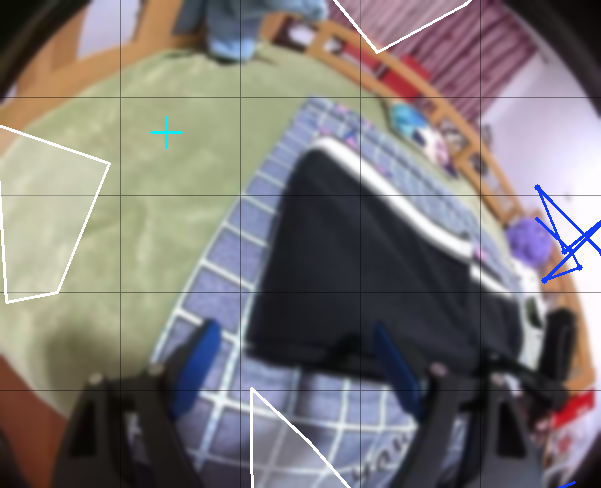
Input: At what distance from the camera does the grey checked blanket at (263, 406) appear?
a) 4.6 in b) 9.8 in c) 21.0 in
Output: a
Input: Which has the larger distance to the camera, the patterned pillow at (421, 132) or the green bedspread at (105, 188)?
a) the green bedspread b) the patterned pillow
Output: b
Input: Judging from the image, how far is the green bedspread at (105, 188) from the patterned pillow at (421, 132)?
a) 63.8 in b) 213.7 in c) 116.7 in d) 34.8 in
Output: d
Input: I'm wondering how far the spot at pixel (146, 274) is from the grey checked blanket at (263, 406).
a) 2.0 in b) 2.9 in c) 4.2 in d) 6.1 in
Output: c
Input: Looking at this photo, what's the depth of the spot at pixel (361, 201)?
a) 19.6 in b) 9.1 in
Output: b
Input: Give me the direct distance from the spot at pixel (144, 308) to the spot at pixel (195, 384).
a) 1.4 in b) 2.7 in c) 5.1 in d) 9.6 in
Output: b
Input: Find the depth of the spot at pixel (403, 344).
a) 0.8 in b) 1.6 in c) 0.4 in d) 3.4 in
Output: d
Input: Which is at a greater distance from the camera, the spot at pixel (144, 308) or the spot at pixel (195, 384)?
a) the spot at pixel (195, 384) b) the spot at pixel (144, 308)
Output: b
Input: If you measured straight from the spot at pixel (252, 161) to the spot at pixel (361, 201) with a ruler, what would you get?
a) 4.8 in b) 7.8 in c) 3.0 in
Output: a
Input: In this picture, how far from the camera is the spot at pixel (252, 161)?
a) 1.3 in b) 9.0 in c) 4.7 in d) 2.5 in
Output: b
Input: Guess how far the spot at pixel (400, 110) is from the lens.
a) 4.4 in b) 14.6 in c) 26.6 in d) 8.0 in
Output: c
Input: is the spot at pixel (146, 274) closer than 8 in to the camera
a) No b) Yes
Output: b
